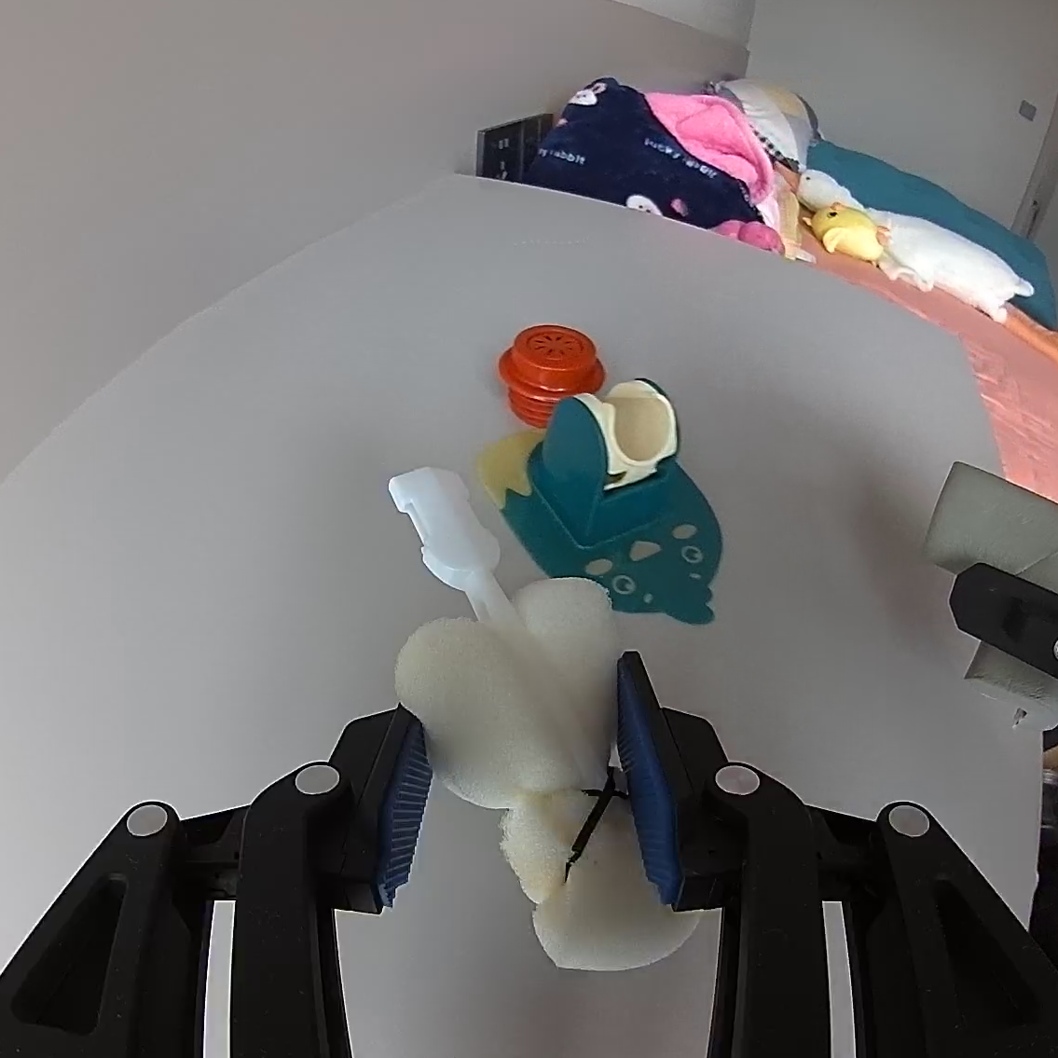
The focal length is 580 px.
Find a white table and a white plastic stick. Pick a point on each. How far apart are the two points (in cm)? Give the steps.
White table: pixel (155, 508), depth ≈ 20.0 cm
White plastic stick: pixel (445, 531), depth ≈ 12.2 cm
Difference across the image ≈ 13.7 cm
Depth difference = 20.0 − 12.2 = 7.8 cm
Straight-line distance = √(difference across the image² + depth difference²) = √(13.7² + 7.8²) = 15.8 cm
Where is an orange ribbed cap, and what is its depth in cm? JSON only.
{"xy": [551, 369], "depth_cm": 21.7}
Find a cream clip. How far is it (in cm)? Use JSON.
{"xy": [639, 457], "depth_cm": 18.2}
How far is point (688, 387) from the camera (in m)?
0.270
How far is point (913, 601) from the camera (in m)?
0.201
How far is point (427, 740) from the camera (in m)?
0.095
